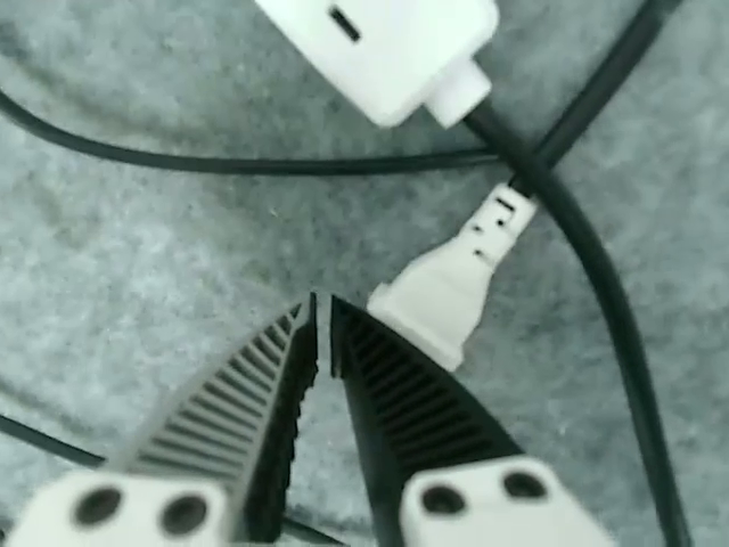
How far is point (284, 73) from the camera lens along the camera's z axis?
0.467ft

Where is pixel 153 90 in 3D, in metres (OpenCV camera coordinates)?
(-0.059, -0.052, 0.146)

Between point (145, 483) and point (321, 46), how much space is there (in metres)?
0.087

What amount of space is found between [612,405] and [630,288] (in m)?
0.038

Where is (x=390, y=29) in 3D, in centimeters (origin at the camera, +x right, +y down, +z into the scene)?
(0.6, -5.0, 10.5)

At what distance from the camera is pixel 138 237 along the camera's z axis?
15.9 centimetres

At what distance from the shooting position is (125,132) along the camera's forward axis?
150 millimetres

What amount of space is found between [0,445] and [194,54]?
15.3 centimetres

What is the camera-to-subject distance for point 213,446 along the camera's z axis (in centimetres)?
8.6

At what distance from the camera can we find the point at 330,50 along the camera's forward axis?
4.25 inches

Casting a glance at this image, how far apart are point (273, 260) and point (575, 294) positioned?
9.0cm

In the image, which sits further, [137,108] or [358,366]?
[137,108]

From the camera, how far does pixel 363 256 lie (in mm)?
153

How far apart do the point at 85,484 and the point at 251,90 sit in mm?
109

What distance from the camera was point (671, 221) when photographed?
0.455 ft

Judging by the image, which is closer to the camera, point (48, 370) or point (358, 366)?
point (358, 366)

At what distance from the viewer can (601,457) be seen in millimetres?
161

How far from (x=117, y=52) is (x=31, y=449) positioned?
0.456 feet

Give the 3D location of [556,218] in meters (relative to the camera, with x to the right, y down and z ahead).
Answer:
(0.051, -0.015, 0.137)

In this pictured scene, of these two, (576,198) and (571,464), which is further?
(571,464)

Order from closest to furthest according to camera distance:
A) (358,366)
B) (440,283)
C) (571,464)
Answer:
(358,366), (440,283), (571,464)

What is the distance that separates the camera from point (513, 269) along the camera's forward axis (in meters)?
0.151

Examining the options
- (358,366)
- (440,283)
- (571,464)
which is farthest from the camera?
(571,464)
